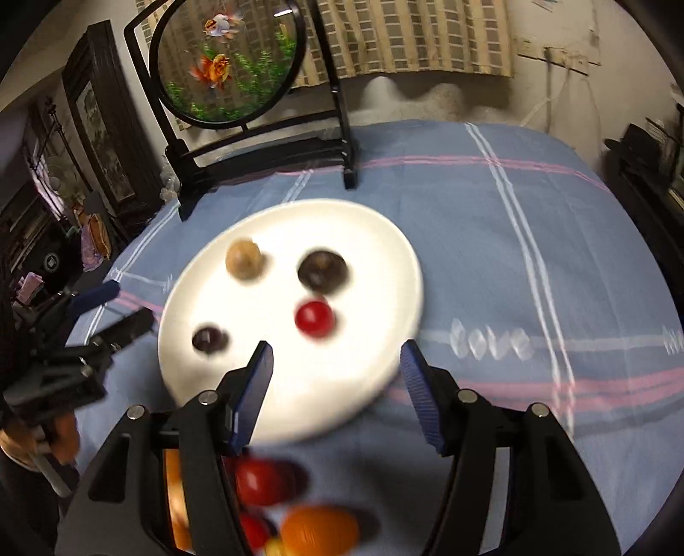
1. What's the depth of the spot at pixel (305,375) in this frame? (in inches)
7.6 in.
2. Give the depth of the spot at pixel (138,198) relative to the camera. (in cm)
119.7 cm.
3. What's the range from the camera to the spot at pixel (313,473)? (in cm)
14.3 cm.
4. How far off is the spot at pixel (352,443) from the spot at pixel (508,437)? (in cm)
12.0 cm.
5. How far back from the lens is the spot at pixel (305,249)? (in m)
0.283 m.
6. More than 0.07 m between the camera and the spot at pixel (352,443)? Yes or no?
Yes.
